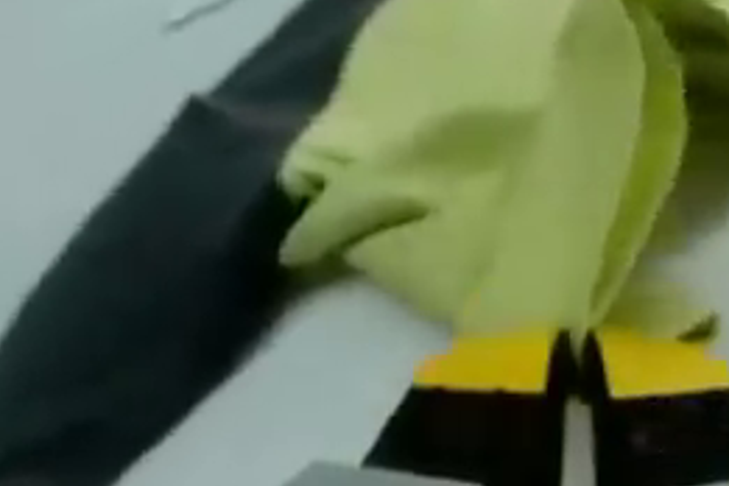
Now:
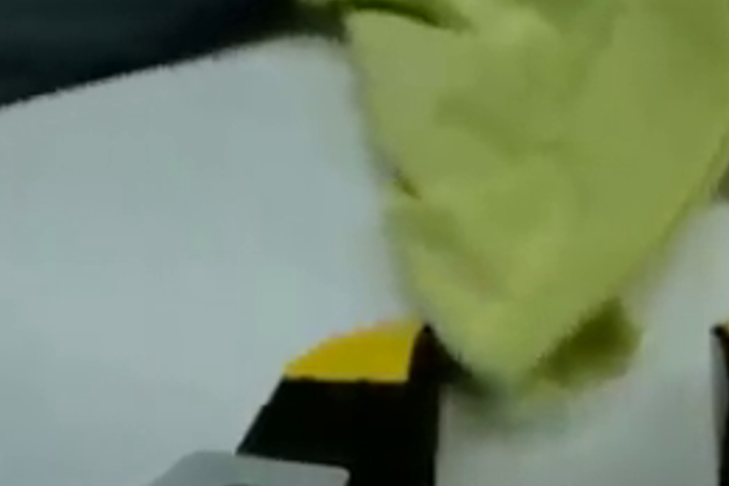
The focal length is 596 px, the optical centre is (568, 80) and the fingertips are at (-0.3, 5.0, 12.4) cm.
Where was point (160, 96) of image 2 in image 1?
[237, 410]
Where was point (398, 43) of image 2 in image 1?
[400, 246]
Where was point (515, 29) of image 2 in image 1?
[478, 191]
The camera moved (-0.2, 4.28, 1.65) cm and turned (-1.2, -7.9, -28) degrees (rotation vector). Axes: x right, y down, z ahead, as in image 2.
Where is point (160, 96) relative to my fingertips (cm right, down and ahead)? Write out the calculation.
In image 1: (237, 410)
Lens distortion: too large to triangulate
Estimated depth ~ 15.1 cm
Right of the camera ~ -12.5 cm
Down from the camera ~ 0.5 cm
From the fingertips = (right, down, depth) - fingertips = (-12.5, 0.5, 15.1) - (-0.3, 5.0, 12.4) = (-12.2, -4.5, 2.7) cm
Is that point where the fingertips would close? no
